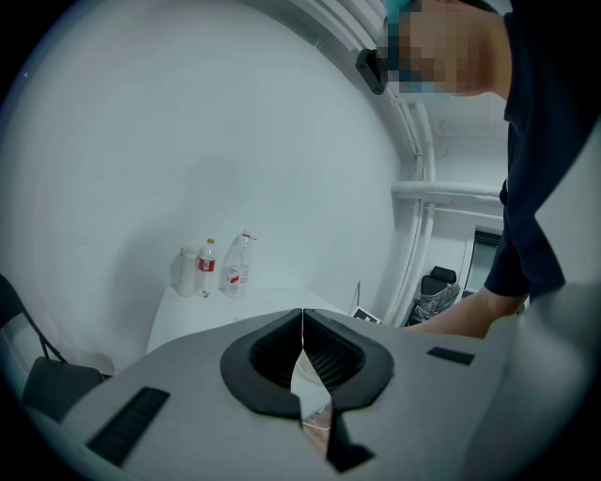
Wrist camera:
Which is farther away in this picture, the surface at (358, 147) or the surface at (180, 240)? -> the surface at (358, 147)
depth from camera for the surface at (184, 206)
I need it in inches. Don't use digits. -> eighteen inches
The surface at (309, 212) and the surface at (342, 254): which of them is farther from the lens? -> the surface at (342, 254)
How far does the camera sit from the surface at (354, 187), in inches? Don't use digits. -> forty-three inches
